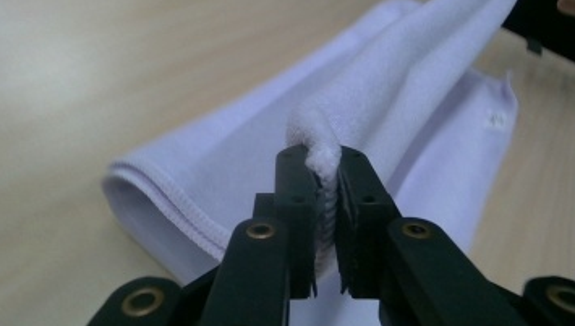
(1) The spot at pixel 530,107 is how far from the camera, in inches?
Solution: About 15.1 in
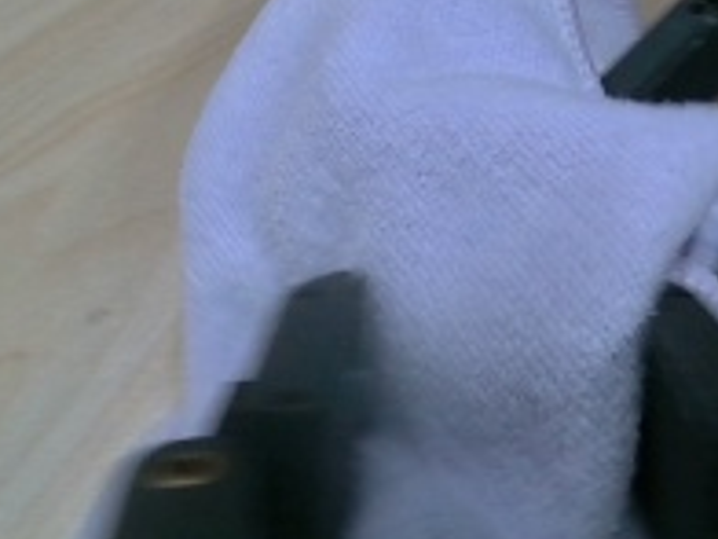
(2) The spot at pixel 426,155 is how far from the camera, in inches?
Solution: About 4.4 in
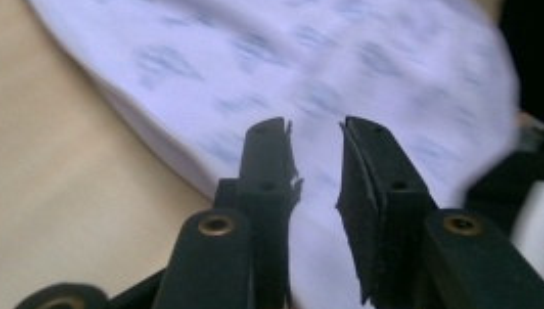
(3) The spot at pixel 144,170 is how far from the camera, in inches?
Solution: About 7.2 in
